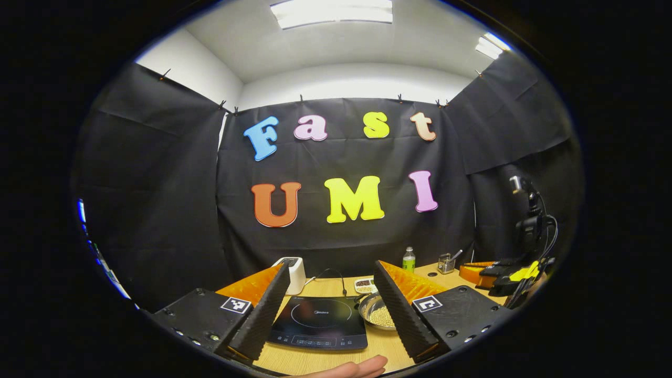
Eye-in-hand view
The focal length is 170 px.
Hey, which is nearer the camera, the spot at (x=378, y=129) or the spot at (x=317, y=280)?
the spot at (x=317, y=280)
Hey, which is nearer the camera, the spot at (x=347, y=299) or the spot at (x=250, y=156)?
the spot at (x=347, y=299)
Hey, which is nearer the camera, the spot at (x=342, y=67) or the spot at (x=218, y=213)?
the spot at (x=218, y=213)
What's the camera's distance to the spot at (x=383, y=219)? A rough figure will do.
921mm
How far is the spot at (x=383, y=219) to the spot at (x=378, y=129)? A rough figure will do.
688mm
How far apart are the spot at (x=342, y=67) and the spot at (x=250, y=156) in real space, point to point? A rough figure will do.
2052mm
